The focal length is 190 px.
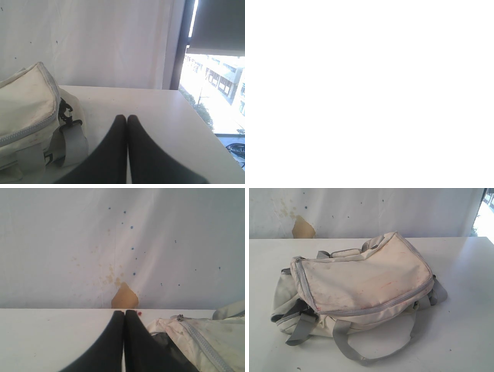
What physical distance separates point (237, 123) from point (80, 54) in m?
1.528

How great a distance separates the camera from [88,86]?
80.4 cm

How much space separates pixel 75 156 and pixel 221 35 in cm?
101.2

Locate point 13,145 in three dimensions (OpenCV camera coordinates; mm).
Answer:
(-174, 98, 305)

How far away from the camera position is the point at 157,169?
63mm

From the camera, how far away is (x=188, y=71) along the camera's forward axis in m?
1.372

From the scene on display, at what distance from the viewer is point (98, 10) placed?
0.704 meters

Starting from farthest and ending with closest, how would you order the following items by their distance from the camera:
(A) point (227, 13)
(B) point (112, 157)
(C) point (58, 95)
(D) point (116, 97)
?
1. (A) point (227, 13)
2. (D) point (116, 97)
3. (C) point (58, 95)
4. (B) point (112, 157)

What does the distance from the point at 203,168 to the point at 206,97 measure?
126.1cm

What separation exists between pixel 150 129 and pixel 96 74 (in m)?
0.376

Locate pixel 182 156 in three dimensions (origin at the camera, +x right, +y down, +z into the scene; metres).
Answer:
(0.133, 0.159, 0.415)

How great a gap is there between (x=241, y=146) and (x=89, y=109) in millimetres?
1429

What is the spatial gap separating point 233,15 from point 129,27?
2.099 ft

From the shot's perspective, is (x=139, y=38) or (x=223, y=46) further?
(x=223, y=46)

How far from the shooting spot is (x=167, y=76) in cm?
103.2

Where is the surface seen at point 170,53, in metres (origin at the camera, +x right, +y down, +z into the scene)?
(0.247, -0.158, 0.972)

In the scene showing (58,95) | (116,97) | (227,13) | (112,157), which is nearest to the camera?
(112,157)

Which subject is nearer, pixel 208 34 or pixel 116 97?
pixel 116 97

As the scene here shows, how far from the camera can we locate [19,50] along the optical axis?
0.729m

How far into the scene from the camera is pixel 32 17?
0.694 meters

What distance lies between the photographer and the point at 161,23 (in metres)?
0.743

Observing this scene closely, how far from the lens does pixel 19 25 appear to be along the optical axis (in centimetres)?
70.0

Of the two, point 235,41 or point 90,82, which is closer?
point 90,82
